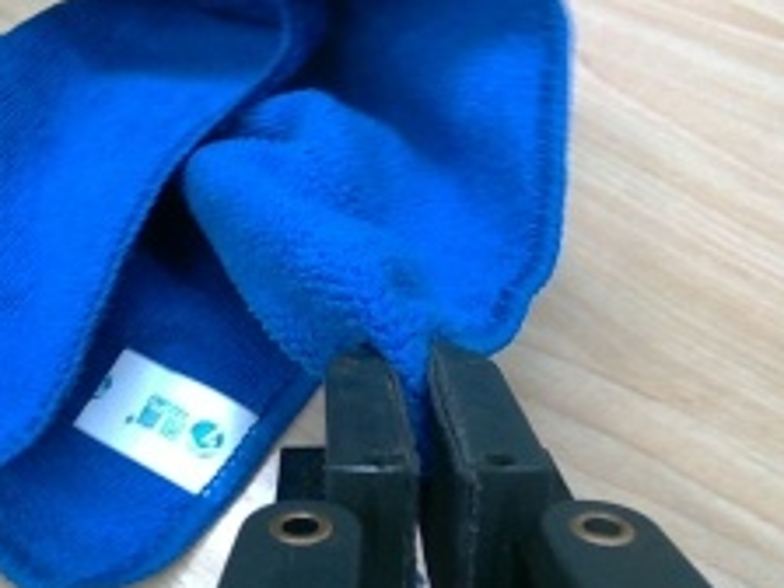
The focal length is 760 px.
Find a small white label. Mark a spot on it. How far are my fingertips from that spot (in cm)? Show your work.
Where the fingertips would meet: at (398, 400), depth ≈ 11.2 cm
Small white label: at (166, 414), depth ≈ 16.6 cm
Ahead = object depth − fingertip depth = 16.6 − 11.2 = 5.4 cm
Right of the fingertips ≈ -4.6 cm
Down from the fingertips ≈ 0.6 cm
Straight-line distance = √(ahead² + right² + down²) = √(5.4² + (-4.6)² + 0.6²) = 7.1 cm
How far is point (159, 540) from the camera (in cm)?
15.0
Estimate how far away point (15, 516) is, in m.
0.154
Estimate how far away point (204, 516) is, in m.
0.153
